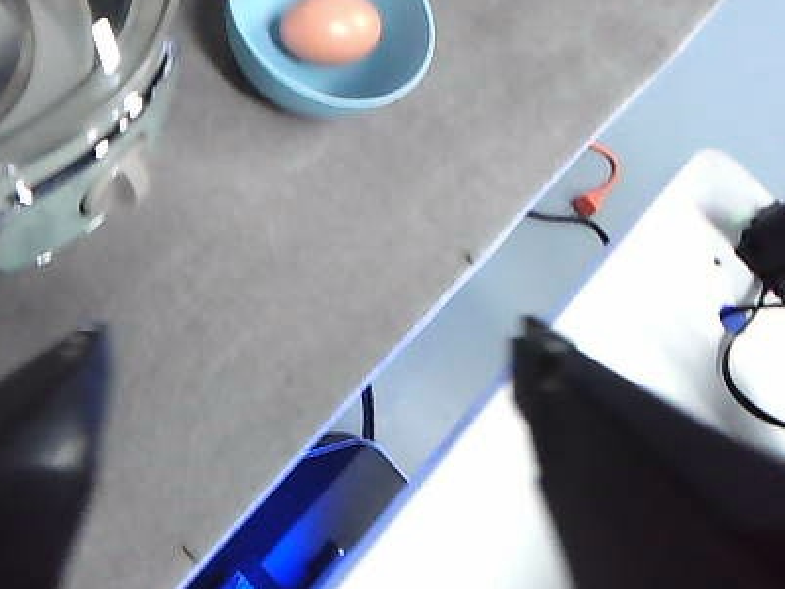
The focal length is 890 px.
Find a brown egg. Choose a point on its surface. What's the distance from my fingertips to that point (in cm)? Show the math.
Where the fingertips would meet: at (310, 349), depth ~ 13.3 cm
Brown egg: at (329, 28), depth ~ 48.1 cm
Ahead = object depth - fingertip depth = 48.1 - 13.3 = 34.8 cm
Right of the fingertips ~ 1.0 cm
Down from the fingertips ~ -10.3 cm
Distance = sqrt(ahead**2 + right**2 + down**2) = sqrt(34.8**2 + 1.0**2 + (-10.3)**2) = 36.3 cm
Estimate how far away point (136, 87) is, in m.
0.351
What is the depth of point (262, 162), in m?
0.490
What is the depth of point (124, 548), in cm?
39.1
